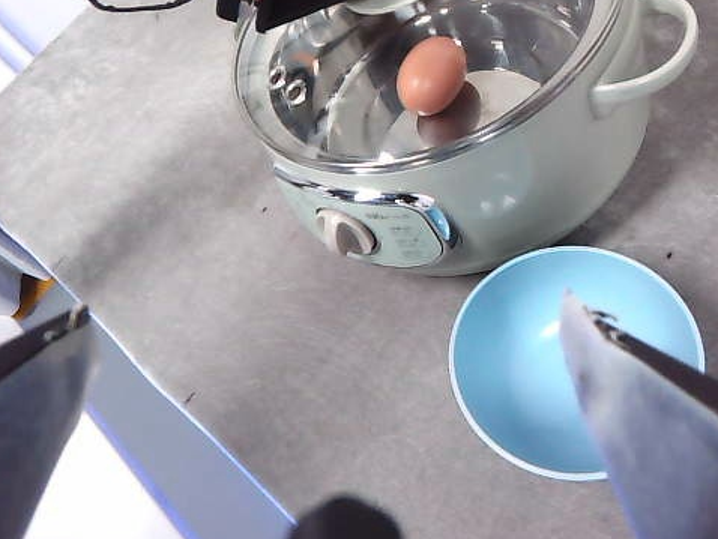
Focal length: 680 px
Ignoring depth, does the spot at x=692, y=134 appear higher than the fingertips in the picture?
yes
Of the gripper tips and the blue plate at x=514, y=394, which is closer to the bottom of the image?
the blue plate at x=514, y=394
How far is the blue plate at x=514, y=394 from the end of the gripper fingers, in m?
about 0.273 metres
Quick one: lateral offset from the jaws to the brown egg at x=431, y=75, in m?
right: 0.064 metres
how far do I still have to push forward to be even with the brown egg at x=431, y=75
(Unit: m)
about 0.320 metres
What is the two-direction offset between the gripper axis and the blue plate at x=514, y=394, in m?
right: 0.099 metres, down: 0.166 metres
